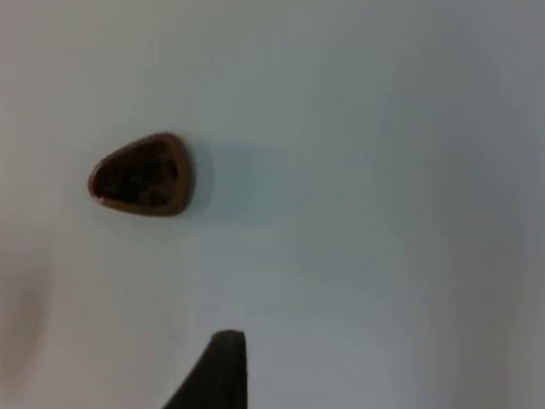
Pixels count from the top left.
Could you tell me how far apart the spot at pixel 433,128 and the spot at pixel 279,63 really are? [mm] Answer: 151 mm
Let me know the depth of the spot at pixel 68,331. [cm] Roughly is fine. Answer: 50 cm
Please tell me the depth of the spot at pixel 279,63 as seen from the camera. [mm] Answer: 524 mm
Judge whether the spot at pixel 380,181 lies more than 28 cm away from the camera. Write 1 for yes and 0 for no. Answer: 1
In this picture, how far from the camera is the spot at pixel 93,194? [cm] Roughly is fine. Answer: 50 cm
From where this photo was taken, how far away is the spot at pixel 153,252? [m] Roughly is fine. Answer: 0.50 m
